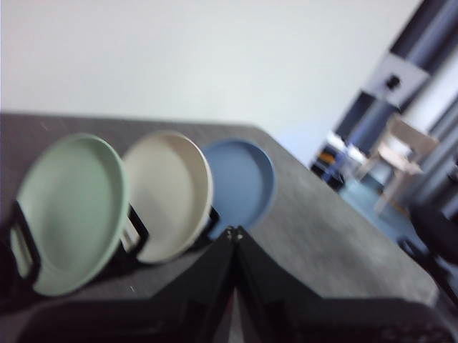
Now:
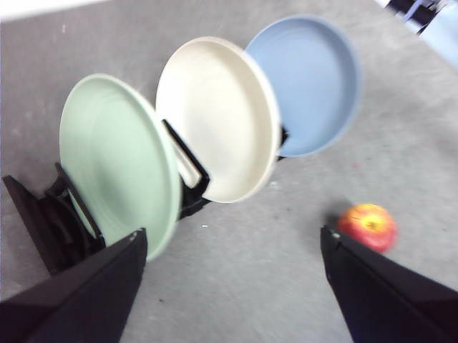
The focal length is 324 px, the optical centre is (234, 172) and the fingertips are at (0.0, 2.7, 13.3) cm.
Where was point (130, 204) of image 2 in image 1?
[69, 249]
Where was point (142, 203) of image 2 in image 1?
[80, 248]
